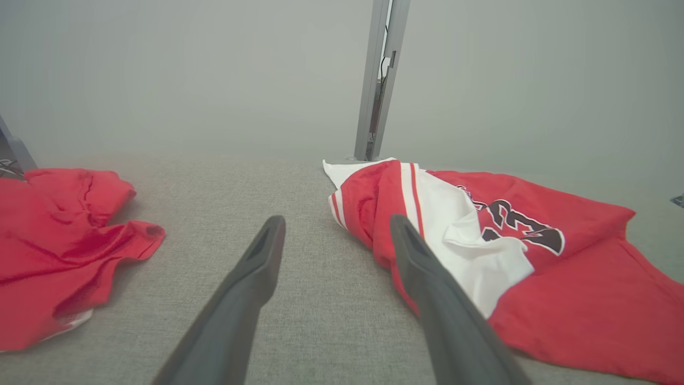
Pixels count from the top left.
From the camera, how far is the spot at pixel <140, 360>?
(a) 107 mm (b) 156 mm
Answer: b
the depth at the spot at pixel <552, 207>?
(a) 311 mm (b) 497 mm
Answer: a
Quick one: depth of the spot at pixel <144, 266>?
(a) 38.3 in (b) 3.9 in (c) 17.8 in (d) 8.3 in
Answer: d
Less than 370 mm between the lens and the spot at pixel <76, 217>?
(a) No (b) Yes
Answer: b
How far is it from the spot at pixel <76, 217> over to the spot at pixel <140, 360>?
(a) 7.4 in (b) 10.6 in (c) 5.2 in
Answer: c
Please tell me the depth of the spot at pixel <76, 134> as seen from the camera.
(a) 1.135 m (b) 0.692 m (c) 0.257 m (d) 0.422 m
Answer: b
